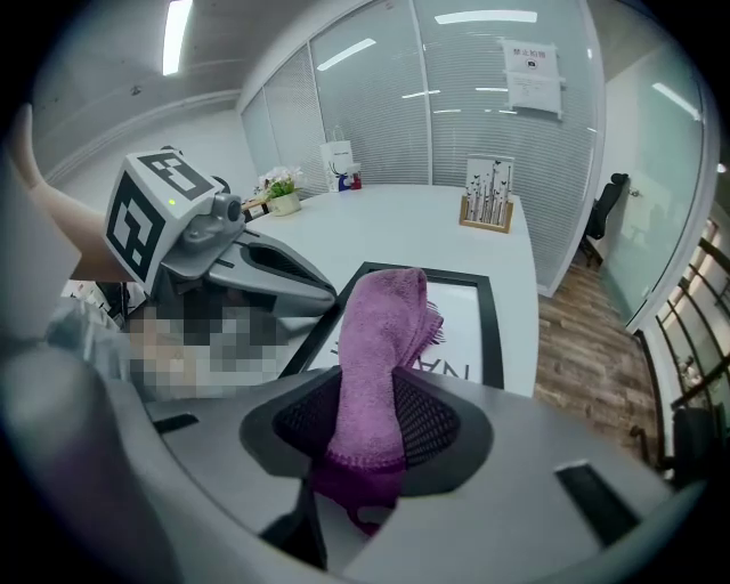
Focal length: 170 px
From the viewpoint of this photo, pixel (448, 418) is 2.1 in away.
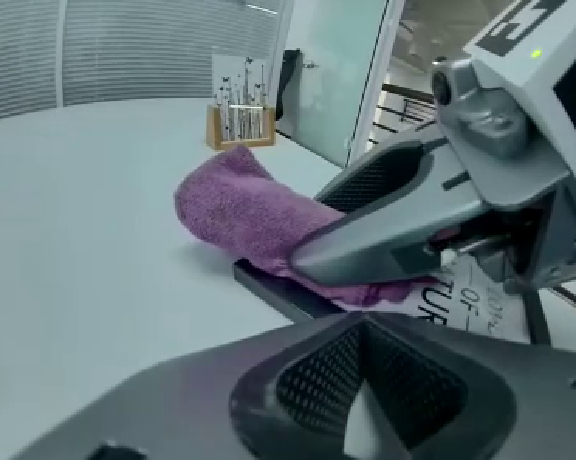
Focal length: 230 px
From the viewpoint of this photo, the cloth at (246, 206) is 5.5 in away.
